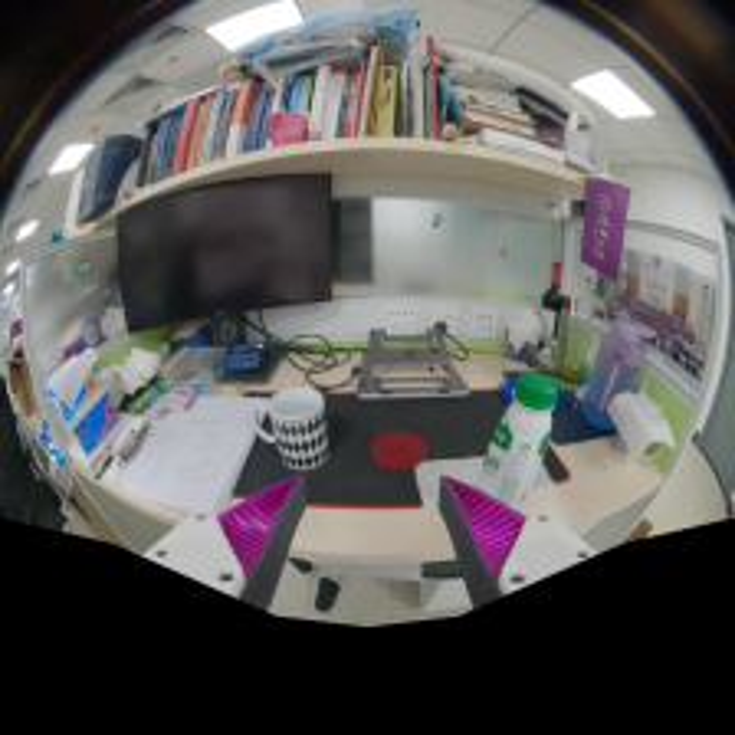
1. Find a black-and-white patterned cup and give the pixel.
(x=293, y=428)
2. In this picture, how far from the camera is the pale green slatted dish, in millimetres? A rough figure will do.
This image doesn't seem to have a pale green slatted dish in it.
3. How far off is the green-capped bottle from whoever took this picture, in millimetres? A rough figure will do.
around 215 mm
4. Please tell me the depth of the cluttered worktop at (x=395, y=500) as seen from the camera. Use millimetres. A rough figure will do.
around 344 mm
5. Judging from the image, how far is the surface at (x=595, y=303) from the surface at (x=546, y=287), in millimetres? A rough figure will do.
around 226 mm
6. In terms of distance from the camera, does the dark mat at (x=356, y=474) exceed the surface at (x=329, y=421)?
no
